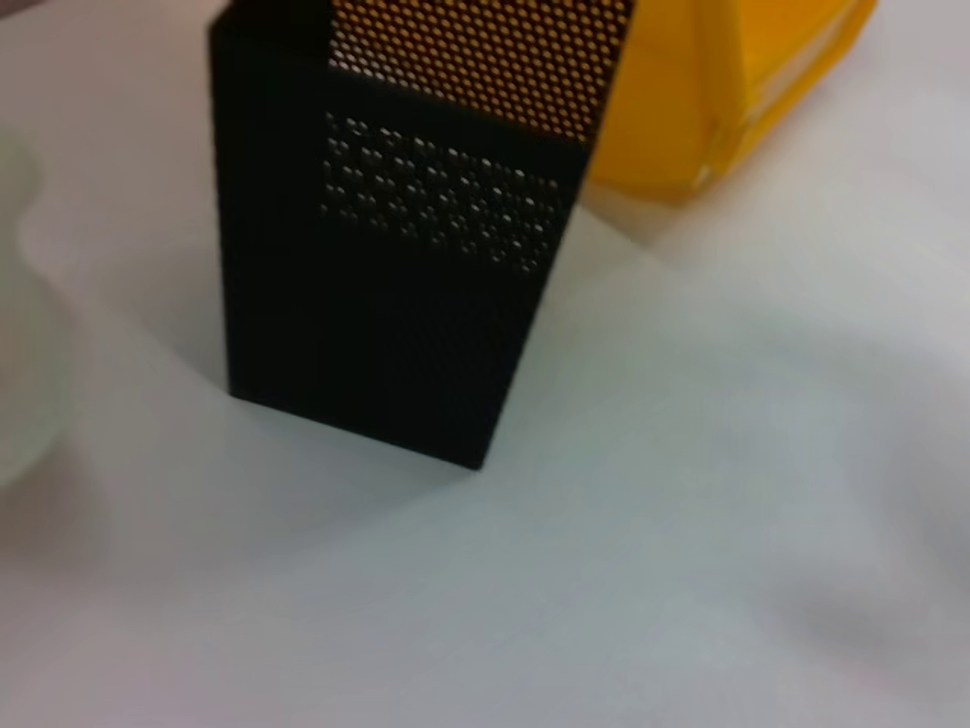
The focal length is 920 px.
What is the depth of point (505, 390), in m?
0.222
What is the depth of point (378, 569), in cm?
23.0
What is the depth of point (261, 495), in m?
0.237
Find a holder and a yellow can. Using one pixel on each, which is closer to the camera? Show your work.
Holder: pixel (411, 258), depth ≈ 19.5 cm
Yellow can: pixel (728, 91), depth ≈ 27.0 cm
Comparison: 19.5 < 27.0
Answer: holder
